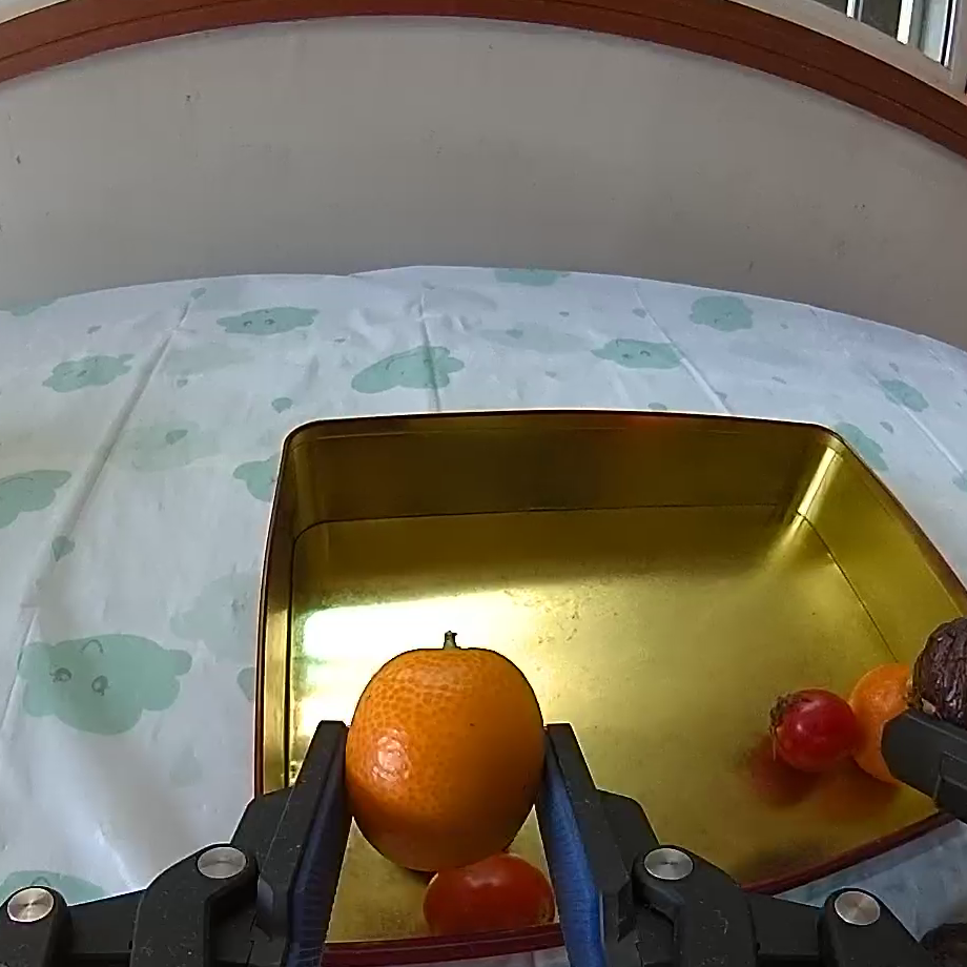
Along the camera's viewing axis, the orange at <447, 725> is 3.9 in out.
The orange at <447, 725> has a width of 1.3 in.
